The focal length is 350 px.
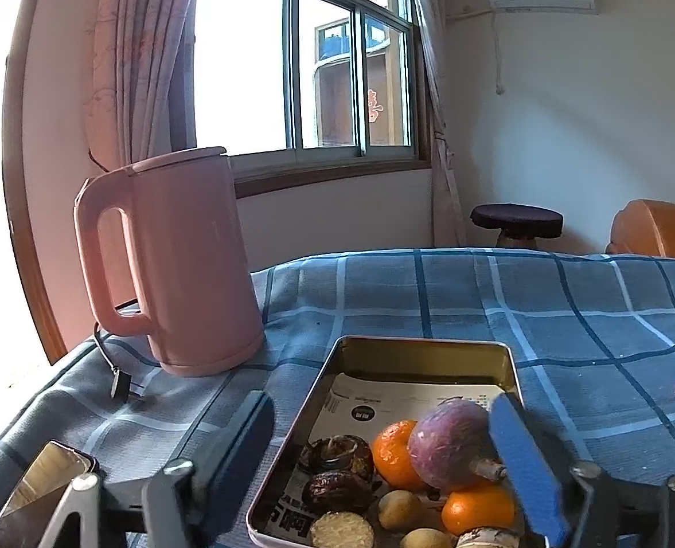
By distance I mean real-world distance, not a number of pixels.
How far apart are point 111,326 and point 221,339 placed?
0.395 feet

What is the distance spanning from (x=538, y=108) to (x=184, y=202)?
2613 millimetres

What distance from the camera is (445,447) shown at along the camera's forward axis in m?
0.152

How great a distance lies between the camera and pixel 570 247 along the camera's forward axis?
2222 millimetres

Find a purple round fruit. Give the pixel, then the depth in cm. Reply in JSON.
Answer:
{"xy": [449, 444], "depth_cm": 15.2}

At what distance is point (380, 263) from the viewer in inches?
18.79

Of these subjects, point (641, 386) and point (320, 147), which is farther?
point (320, 147)

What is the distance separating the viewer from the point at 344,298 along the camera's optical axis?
446 millimetres

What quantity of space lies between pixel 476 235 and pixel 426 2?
5.865 ft

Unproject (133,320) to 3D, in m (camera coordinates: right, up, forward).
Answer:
(-0.215, -0.044, 0.323)

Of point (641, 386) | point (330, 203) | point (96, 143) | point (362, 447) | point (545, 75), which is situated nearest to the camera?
point (362, 447)

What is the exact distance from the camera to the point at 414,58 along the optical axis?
6.950 ft

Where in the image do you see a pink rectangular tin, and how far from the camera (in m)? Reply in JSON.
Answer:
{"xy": [509, 361], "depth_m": 0.253}

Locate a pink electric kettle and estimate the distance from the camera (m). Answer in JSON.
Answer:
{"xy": [175, 264], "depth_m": 0.322}

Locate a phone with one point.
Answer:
(35, 504)

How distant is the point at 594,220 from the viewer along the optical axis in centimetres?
204.7

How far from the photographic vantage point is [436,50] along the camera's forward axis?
201.0cm

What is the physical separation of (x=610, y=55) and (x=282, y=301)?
272.6 centimetres

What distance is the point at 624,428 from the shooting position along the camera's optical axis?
0.645ft

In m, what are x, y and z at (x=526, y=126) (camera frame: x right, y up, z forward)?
(1.345, 1.124, 2.161)

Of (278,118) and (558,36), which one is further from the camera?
(558,36)
